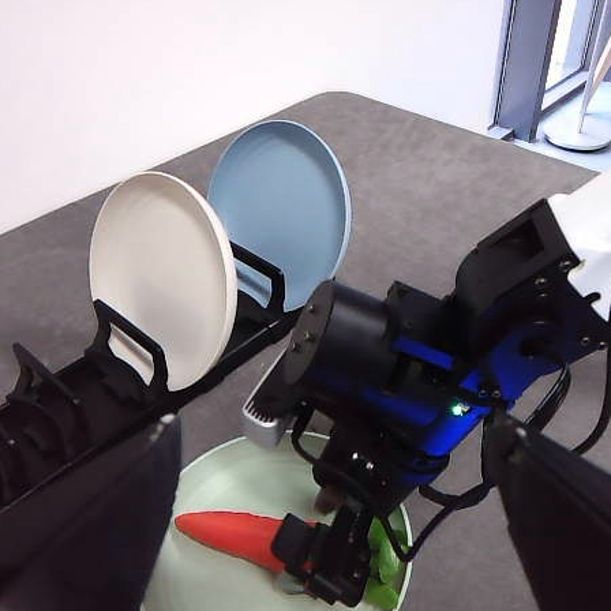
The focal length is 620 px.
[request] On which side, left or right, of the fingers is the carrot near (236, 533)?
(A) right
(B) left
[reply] B
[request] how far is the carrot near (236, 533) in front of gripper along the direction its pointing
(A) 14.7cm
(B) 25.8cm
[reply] B
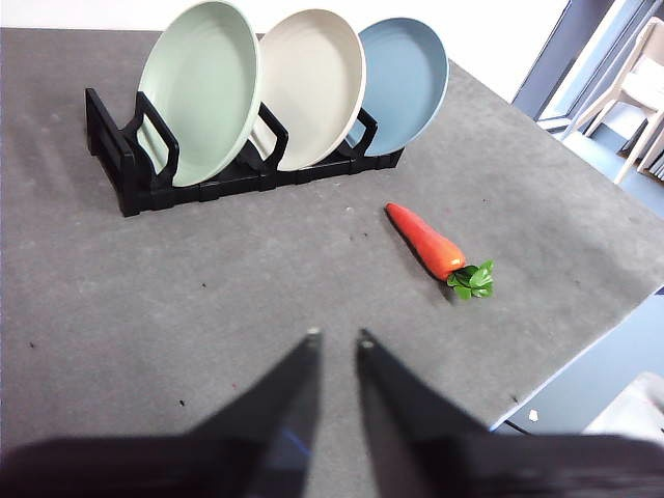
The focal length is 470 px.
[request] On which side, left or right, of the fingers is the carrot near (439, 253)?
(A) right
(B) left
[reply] A
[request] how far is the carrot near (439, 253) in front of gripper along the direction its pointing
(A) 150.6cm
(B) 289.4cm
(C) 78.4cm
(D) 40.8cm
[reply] D
